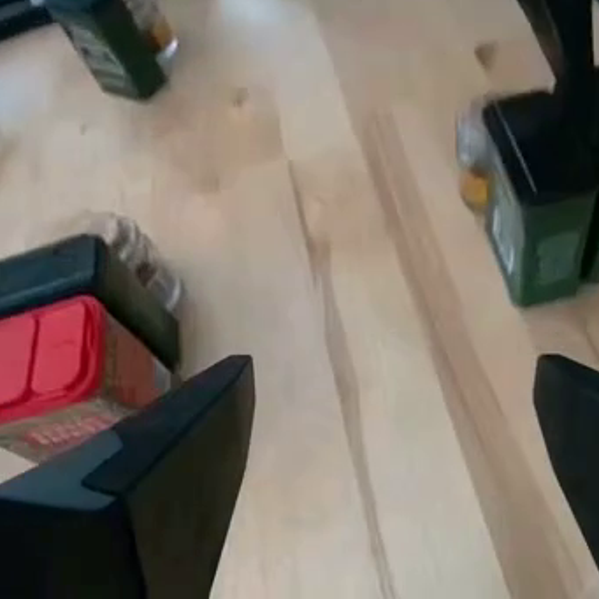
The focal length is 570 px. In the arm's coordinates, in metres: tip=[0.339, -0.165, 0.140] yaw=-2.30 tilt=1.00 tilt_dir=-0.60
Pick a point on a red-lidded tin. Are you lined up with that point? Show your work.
Red-lidded tin: at (55, 373)
Where the gripper would land if it went straight down: (438, 552)
Gap right in the picture ≈ -0.134 m
Gap up in the picture ≈ 0.052 m
Picture right, in the arm's axes = (cos(yaw), sin(yaw)) = (cos(-2.30), sin(-2.30)) = (-0.666, -0.746)
Picture up, in the arm's axes = (-sin(yaw), cos(yaw)) = (0.746, -0.666)
Move = gap right × picture right + gap up × picture up = -0.134 × (-0.666, -0.746) + 0.052 × (0.746, -0.666) = (0.128, 0.065) m
New position = tip + move = (0.339, -0.165) + (0.128, 0.065) = (0.467, -0.100) m
Distance to move = √(0.128² + 0.065²) = 0.144 m
Lined up (within 0.02 m)? 0.144 ≥ 0.02, so no
